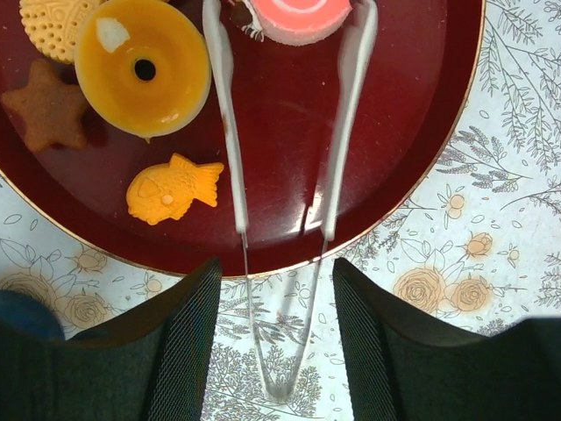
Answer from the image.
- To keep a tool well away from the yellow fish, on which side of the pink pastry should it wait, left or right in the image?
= right
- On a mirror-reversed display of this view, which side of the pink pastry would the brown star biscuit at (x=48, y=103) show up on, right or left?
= right
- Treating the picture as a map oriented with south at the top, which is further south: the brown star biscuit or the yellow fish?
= the brown star biscuit
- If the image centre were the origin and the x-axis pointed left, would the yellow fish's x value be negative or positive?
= positive
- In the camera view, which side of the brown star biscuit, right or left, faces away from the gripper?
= left
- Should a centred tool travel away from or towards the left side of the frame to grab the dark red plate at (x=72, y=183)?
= towards
